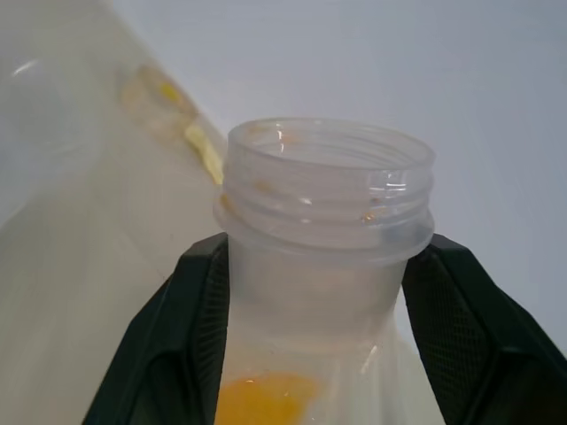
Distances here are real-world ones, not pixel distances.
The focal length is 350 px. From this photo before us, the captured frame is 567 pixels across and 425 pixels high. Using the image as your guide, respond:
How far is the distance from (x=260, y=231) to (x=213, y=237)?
0.041ft

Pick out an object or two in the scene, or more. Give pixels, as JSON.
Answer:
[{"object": "orange liquid", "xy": [266, 399]}, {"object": "clear vessel", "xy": [322, 187]}]

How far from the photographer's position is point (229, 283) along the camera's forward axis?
84 millimetres

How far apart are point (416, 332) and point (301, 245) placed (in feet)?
0.115

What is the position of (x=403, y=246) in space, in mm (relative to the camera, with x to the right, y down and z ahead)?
(28, 8, 77)

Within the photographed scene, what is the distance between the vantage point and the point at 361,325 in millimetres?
90

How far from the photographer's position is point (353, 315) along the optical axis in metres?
0.085

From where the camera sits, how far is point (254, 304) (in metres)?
0.087

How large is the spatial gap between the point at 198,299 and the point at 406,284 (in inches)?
2.00

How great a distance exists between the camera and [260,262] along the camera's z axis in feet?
0.255

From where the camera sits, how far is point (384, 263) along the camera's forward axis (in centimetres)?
7.5

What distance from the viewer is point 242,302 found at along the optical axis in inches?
3.47

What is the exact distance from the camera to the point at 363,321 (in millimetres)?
89

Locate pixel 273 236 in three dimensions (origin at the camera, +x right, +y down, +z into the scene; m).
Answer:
(-0.001, 0.006, 0.077)

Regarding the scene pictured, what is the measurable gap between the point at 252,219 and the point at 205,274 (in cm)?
1.8
